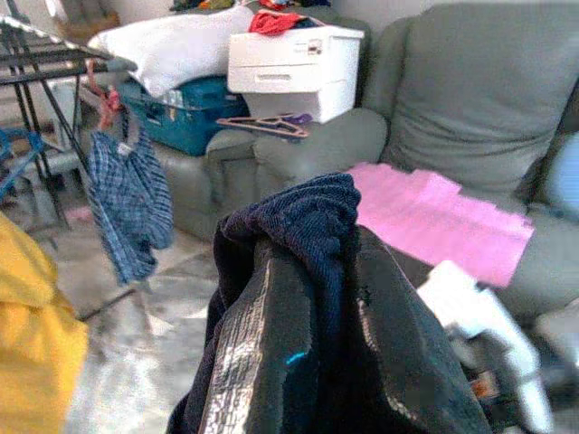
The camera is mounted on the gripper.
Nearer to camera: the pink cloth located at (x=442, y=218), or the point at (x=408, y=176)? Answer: The pink cloth located at (x=442, y=218)
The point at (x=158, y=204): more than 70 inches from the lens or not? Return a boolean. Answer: False
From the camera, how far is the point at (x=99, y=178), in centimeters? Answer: About 79.9 centimeters
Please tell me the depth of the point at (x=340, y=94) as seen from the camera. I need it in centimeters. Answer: About 124.3 centimeters
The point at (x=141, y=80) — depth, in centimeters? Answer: About 125.1 centimeters
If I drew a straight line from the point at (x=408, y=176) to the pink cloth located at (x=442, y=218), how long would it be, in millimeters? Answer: About 204 millimeters
